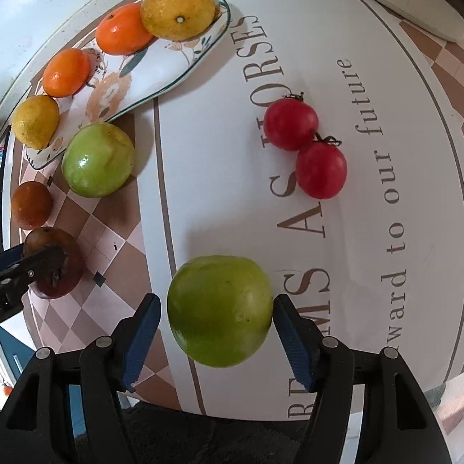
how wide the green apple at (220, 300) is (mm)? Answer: 52 mm
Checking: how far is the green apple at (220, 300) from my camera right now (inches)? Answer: 3.8 in
